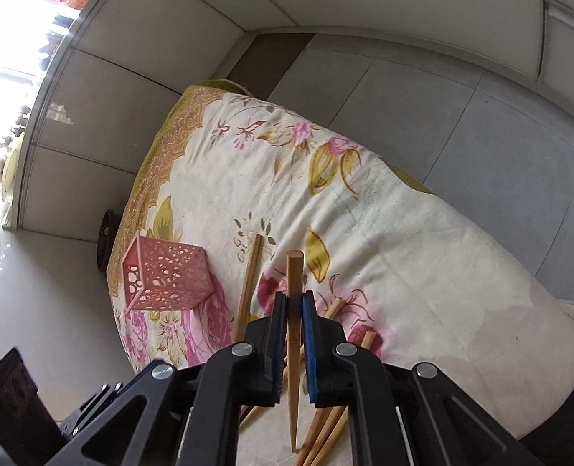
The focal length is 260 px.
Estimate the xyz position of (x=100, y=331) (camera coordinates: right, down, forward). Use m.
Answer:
(-0.653, 0.338, 0.675)

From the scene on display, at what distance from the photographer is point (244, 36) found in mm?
915

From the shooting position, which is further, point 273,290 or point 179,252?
point 179,252

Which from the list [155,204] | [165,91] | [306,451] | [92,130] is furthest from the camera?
[165,91]

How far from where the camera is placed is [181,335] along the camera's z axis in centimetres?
35.4

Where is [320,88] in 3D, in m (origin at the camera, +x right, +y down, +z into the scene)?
(0.096, -0.430, 0.676)

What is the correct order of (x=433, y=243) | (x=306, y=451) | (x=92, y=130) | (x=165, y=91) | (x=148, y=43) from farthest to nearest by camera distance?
(x=165, y=91) → (x=92, y=130) → (x=148, y=43) → (x=306, y=451) → (x=433, y=243)

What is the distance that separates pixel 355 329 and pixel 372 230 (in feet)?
0.27

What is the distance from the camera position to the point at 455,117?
0.43 m

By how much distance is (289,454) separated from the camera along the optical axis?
7.97 inches

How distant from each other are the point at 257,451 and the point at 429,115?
68.2 cm

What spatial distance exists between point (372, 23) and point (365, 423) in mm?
735

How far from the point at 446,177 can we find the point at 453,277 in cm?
37.8

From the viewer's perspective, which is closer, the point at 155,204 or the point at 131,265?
the point at 131,265

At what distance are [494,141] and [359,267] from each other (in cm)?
45.5

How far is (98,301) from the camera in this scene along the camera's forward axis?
30.45 inches

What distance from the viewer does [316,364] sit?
0.229 feet

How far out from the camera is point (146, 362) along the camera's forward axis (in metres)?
0.43

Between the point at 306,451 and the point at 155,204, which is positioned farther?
the point at 155,204

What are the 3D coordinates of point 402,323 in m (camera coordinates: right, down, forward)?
(0.086, 0.067, 0.170)

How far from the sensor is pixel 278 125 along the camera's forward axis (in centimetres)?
29.6

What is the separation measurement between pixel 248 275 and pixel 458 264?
204mm

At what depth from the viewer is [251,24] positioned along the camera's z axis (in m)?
0.80
